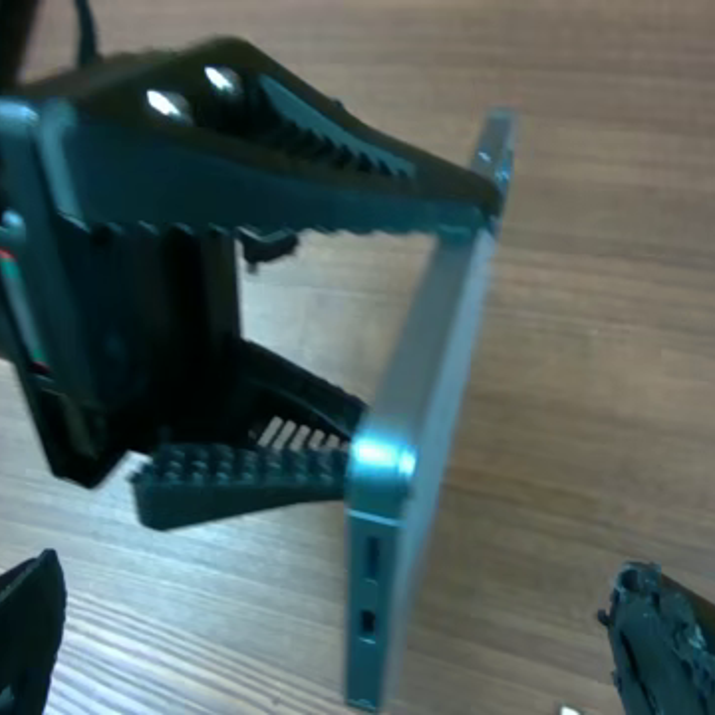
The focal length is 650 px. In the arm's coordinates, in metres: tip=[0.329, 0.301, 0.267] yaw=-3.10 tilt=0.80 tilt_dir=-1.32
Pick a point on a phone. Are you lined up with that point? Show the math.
Phone: pixel (402, 398)
Where the gripper would land if lowered straight down: (336, 592)
Offset right in the image ≈ 0.012 m
Offset up in the image ≈ 0.026 m
Image right, in the arm's axes = (cos(yaw), sin(yaw)) = (cos(-3.10), sin(-3.10)) = (-0.999, -0.042)
Image up, in the arm's axes = (-sin(yaw), cos(yaw)) = (0.042, -0.999)
Move = offset right · image right + offset up · image up = 0.012 · (-0.999, -0.042) + 0.026 · (0.042, -0.999) = (-0.011, -0.026) m
Goal = tip + move = (0.329, 0.301) + (-0.011, -0.026) = (0.318, 0.275) m
Length of the move = √((-0.011)² + (-0.026)²) = 0.028 m
Lined up (within 0.02 m)? 0.028 ≥ 0.02, so no
